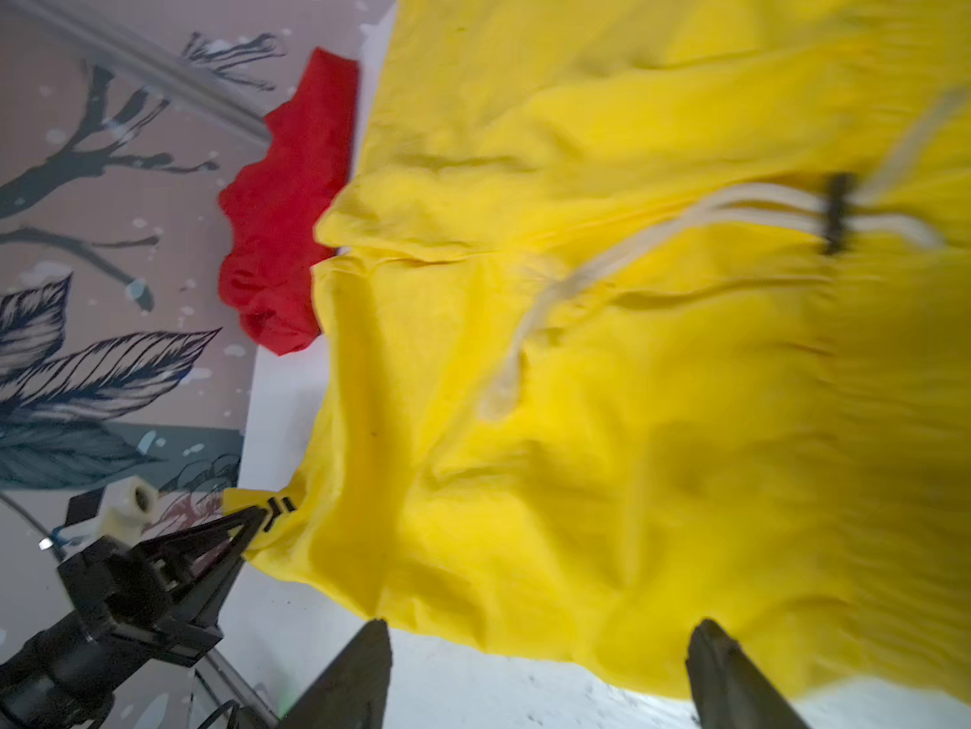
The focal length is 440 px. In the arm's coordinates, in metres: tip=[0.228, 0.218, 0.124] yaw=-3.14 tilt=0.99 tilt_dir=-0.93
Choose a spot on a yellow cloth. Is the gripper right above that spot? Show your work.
Yellow cloth: pixel (852, 453)
Where the gripper would land: (707, 588)
Offset right in the image ~ 0.050 m
Offset up in the image ~ 0.043 m
Image right, in the arm's axes = (cos(yaw), sin(yaw)) = (cos(-3.14), sin(-3.14)) = (-1.000, -0.002)
Image up, in the arm's axes = (-sin(yaw), cos(yaw)) = (0.002, -1.000)
Move = offset right * image right + offset up * image up = 0.050 * (-1.000, -0.002) + 0.043 * (0.002, -1.000) = (-0.050, -0.043) m
New position = tip + move = (0.228, 0.218) + (-0.050, -0.043) = (0.178, 0.175) m
Length of the move = sqrt((-0.050)**2 + (-0.043)**2) = 0.066 m
Lined up (within 0.02 m)? 0.066 >= 0.02, so no
